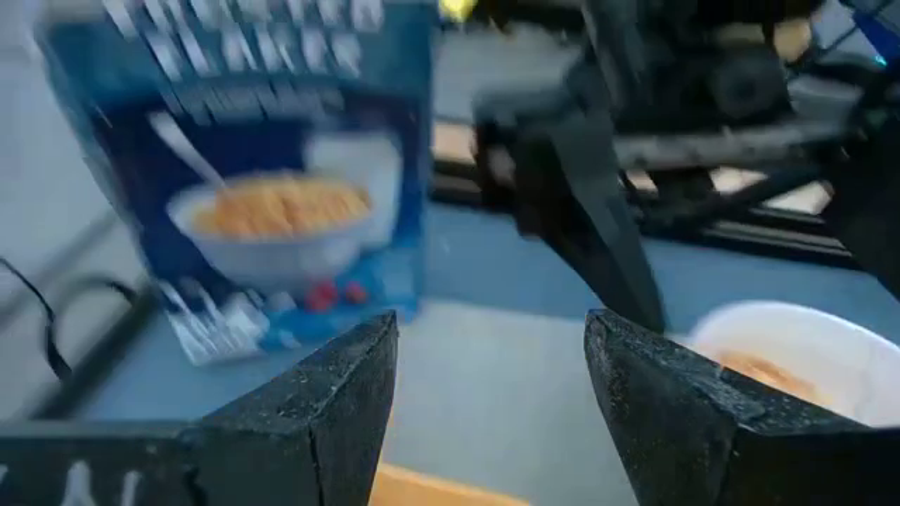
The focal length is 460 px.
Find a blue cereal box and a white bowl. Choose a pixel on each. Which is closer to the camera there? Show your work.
Blue cereal box: at (245, 103), depth ≈ 26.3 cm
White bowl: at (820, 346), depth ≈ 33.7 cm
Compare the depths: 26.3 < 33.7
Closer: blue cereal box
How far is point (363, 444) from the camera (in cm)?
8.0
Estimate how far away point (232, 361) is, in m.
0.378
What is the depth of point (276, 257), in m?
0.326
